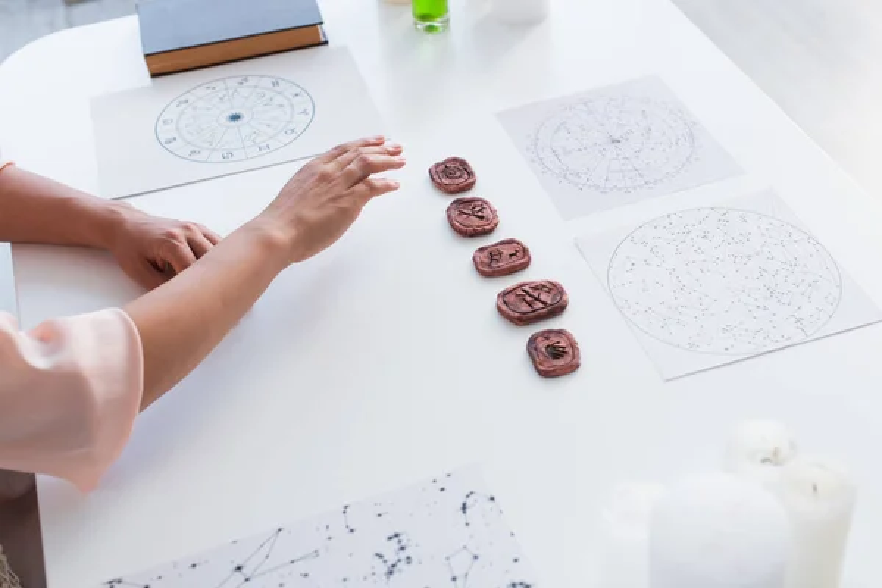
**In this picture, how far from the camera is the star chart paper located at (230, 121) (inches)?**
Looking through the camera, the star chart paper located at (230, 121) is about 63.4 inches away.

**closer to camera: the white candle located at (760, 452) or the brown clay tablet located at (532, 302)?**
In the depth comparison of the white candle located at (760, 452) and the brown clay tablet located at (532, 302), the closer one is the white candle.

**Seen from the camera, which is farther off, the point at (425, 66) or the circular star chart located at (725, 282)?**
Ranking the point at (425, 66) and the circular star chart located at (725, 282) by depth, the farther comes out as the point at (425, 66).

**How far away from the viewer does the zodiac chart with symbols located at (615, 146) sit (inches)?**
The depth of the zodiac chart with symbols located at (615, 146) is 60.4 inches.

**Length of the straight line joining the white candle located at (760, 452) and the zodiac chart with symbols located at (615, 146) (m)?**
The zodiac chart with symbols located at (615, 146) lies at a distance from the white candle located at (760, 452) of about 0.500 meters.

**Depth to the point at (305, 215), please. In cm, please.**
Along the camera's viewing axis, the point at (305, 215) is 141.4 centimeters out.

